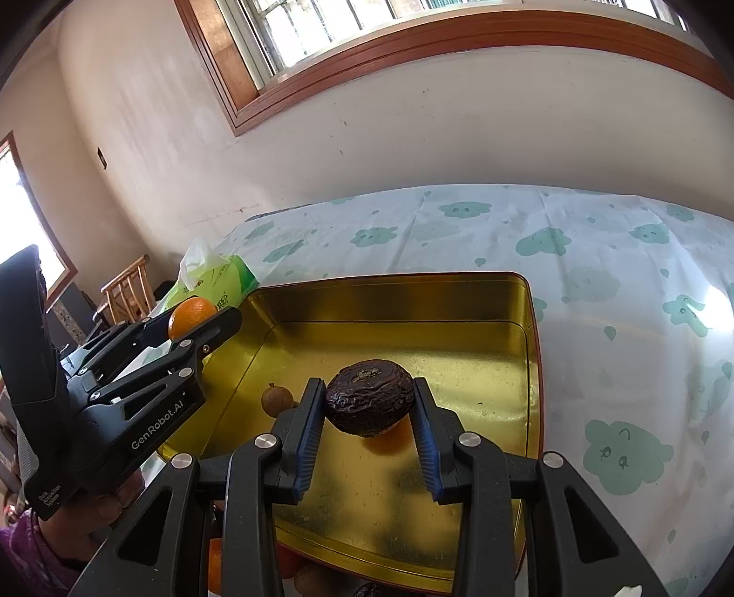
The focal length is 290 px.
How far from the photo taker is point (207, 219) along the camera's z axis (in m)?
1.11

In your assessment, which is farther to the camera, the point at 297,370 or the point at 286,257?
the point at 286,257

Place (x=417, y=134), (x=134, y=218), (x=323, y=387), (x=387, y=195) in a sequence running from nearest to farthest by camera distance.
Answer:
(x=323, y=387), (x=387, y=195), (x=417, y=134), (x=134, y=218)

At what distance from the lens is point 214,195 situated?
95.6 cm

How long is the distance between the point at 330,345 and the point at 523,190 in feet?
1.08

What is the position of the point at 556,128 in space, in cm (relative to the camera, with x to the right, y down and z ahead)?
(31.4, -28.8, 33.7)

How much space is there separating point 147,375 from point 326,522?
129mm

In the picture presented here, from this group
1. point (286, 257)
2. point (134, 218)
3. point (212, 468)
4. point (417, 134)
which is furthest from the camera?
point (134, 218)

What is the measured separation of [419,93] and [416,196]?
0.732ft

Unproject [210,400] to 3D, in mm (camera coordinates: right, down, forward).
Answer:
(-133, 84, 206)

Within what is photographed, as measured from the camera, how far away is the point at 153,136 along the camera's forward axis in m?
0.86

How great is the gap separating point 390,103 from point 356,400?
549 millimetres

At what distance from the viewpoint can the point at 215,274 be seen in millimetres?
310

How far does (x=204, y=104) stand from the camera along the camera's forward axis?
2.096 feet

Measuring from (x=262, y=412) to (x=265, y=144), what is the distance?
0.72 meters

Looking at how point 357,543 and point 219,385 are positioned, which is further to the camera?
point 219,385

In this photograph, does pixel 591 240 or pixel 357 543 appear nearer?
pixel 357 543

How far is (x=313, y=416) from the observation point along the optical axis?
0.09 meters

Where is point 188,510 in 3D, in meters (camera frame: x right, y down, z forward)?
(-0.044, 0.050, 0.045)

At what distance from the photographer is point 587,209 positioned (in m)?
0.26

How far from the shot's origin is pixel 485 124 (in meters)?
0.40

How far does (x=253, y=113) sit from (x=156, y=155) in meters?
0.81

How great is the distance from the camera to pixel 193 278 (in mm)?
284
